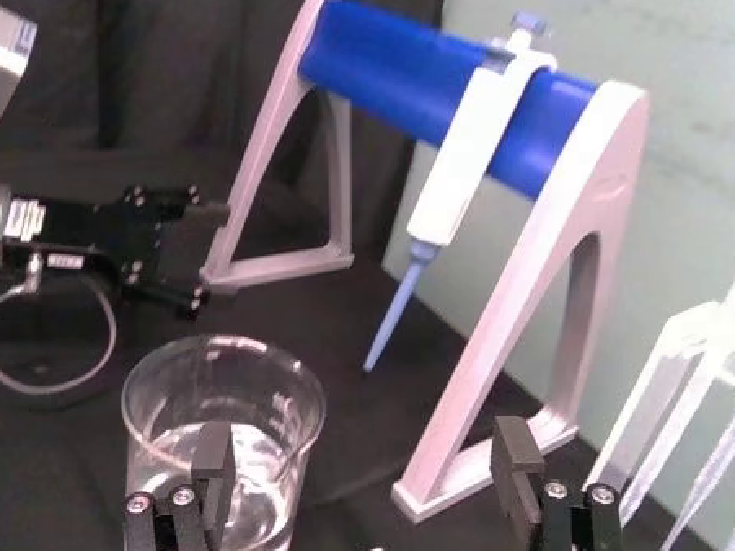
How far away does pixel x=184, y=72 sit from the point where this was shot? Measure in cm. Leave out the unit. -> 83.7
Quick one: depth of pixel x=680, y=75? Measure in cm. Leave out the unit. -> 70.7
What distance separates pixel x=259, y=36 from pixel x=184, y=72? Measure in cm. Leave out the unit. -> 11.6
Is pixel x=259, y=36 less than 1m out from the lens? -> Yes
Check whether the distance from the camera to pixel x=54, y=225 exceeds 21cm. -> Yes
